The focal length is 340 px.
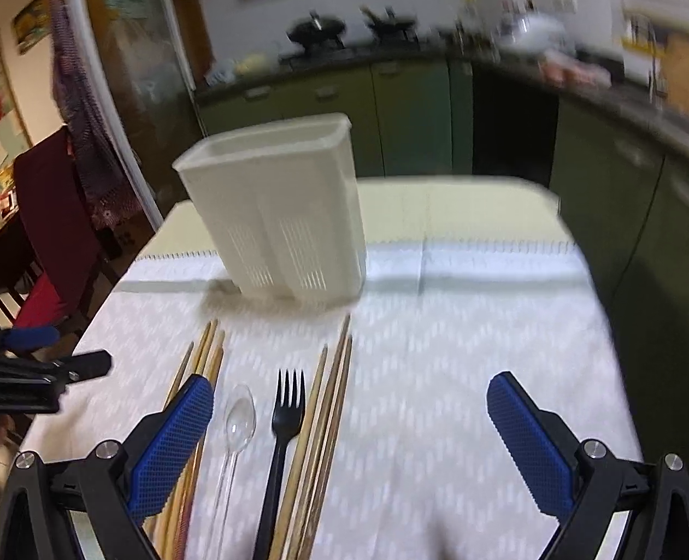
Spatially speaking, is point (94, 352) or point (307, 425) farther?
point (307, 425)

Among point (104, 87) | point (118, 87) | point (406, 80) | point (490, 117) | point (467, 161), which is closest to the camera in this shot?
point (104, 87)

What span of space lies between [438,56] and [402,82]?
0.24 m

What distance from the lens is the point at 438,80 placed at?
143.7 centimetres

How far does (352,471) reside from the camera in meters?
0.20

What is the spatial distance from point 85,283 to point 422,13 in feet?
7.59

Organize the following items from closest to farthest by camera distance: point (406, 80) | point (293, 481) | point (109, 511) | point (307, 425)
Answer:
point (109, 511) → point (293, 481) → point (307, 425) → point (406, 80)

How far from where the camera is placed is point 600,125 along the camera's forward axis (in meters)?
0.58

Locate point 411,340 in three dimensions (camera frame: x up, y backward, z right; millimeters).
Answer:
(-50, -274, 56)

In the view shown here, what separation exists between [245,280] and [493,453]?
0.889 ft

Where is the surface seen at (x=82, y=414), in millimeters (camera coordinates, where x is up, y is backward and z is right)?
(-143, -259, -283)

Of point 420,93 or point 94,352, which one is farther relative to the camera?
point 420,93

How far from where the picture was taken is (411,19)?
1364 mm

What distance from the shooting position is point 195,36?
4.668 ft

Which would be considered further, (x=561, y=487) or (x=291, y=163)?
(x=291, y=163)

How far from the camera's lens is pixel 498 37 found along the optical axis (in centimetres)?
103.7

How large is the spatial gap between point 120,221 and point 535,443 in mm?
1522

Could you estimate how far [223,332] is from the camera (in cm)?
31.4

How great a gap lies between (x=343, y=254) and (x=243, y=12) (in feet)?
6.93

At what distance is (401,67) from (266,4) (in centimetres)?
98.2

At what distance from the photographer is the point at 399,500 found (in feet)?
0.60

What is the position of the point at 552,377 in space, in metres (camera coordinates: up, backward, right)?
(-0.076, -0.220, 0.163)

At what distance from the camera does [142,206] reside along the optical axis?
978 mm
